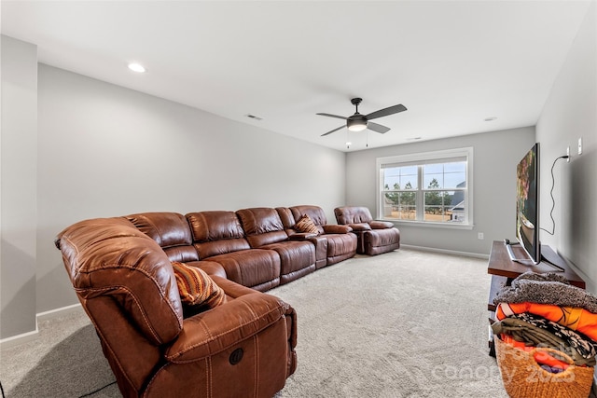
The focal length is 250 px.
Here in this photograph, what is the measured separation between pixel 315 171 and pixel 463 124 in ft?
9.92

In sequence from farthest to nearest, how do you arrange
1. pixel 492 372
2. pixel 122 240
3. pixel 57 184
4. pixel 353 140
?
pixel 353 140 > pixel 57 184 > pixel 492 372 > pixel 122 240

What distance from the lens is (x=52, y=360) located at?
1.80 m

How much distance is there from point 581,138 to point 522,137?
3.34 meters

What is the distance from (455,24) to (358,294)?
275cm

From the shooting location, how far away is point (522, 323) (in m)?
1.37

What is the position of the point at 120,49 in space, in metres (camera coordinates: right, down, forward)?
(-1.60, -1.35, 2.25)

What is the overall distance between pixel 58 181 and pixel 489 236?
662 cm

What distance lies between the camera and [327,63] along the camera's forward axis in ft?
8.00

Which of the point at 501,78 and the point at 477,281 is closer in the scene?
the point at 501,78

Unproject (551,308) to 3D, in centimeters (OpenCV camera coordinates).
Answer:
(138, 60, 136)

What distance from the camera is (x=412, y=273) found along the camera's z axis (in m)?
3.80

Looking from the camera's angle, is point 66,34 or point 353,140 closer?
point 66,34

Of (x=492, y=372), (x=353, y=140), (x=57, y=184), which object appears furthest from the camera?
(x=353, y=140)

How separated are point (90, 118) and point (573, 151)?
4.64 metres

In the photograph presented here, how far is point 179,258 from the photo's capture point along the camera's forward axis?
278 centimetres

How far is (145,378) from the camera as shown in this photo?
977 mm

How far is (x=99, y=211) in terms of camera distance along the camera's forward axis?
283 cm

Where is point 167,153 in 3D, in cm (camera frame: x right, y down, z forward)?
(-179, -63, 341)

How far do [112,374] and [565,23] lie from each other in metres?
4.09

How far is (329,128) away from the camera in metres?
4.66

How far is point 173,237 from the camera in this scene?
2.88 m

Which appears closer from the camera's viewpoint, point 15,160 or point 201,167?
point 15,160
